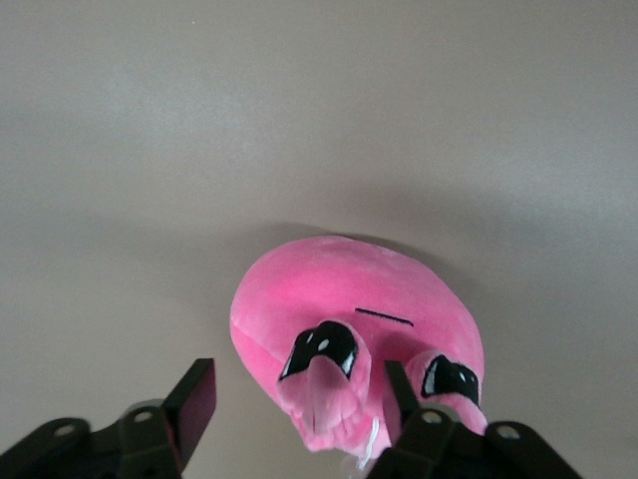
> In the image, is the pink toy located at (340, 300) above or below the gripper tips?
In the image, the pink toy located at (340, 300) is above the gripper tips.
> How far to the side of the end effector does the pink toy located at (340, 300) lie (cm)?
My estimate is 2.1 cm right.
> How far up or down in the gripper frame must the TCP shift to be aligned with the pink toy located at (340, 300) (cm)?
Jog 2.3 cm up.
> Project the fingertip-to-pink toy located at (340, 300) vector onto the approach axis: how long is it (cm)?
Approximately 6.5 cm.
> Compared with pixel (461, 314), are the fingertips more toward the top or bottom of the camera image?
The fingertips are nearer the bottom of the camera image than pixel (461, 314).
